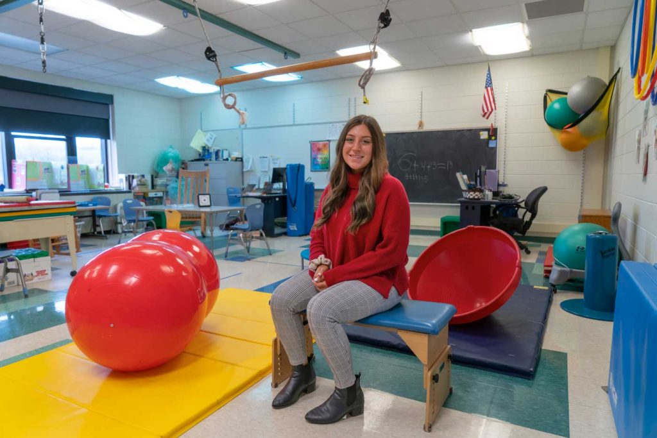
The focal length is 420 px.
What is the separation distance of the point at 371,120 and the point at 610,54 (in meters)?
6.39

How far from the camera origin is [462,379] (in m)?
2.27

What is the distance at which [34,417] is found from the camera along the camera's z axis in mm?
1819

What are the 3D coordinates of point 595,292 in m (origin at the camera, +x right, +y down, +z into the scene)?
(2.09, 0.57, 3.28)

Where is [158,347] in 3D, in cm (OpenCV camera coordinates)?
(-84, 63, 207)

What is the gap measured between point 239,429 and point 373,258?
0.95 meters

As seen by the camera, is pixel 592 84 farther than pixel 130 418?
Yes

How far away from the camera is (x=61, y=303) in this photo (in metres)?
3.69

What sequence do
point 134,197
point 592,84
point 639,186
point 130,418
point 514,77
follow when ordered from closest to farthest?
point 130,418 < point 639,186 < point 592,84 < point 514,77 < point 134,197

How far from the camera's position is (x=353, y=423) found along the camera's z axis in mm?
1859

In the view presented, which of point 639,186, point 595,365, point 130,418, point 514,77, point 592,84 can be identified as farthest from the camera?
point 514,77

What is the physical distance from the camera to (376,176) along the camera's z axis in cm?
204

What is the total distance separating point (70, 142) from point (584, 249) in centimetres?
899

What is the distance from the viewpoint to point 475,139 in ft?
24.6

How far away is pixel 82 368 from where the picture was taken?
90.1 inches

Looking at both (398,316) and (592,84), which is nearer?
(398,316)

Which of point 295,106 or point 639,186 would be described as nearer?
point 639,186

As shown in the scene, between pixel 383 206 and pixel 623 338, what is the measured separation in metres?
1.08

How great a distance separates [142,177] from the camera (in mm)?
9281

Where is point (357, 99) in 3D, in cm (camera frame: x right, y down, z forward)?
(58, -241, 845)

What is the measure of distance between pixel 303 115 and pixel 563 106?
4944 millimetres

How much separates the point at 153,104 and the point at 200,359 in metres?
8.89

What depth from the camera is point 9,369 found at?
2.30 metres
